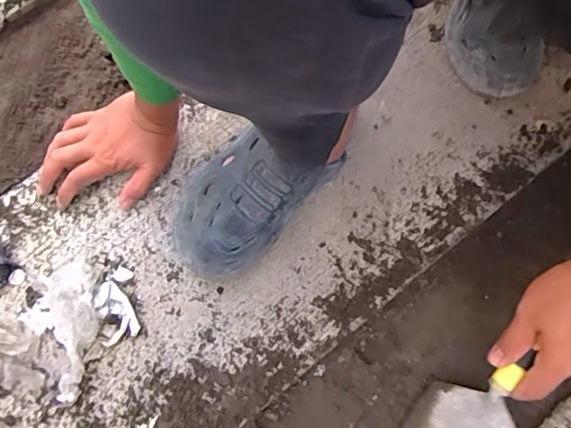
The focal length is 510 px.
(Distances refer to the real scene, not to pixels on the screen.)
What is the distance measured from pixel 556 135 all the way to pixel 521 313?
0.295 m

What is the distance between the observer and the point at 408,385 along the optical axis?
577 mm

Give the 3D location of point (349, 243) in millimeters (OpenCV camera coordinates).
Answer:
(78, 36, 613)

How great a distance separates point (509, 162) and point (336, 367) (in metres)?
0.331

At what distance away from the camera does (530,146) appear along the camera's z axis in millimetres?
641

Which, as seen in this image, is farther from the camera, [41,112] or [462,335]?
[41,112]

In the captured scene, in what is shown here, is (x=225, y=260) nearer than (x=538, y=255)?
Yes

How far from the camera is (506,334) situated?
475 mm

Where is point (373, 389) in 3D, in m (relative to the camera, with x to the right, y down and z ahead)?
(0.100, 0.198, 0.575)

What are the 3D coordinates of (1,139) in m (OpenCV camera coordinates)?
(-0.374, -0.099, 0.665)

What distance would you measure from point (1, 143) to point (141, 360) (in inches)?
13.51

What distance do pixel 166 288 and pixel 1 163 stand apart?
0.923 ft

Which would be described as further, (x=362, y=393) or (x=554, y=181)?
(x=554, y=181)

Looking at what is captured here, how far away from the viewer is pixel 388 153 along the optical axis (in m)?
0.645

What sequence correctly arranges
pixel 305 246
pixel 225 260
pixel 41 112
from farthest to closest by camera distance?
pixel 41 112, pixel 305 246, pixel 225 260

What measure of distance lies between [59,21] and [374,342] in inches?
23.71

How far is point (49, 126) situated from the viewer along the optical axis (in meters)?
0.667

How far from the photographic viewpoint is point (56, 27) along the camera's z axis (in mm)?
702

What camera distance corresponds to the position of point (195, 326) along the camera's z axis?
23.05 inches

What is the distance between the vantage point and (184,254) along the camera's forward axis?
0.552m

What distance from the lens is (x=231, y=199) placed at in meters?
0.563

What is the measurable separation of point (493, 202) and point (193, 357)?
1.321 feet

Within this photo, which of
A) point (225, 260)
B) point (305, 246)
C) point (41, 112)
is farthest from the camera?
point (41, 112)
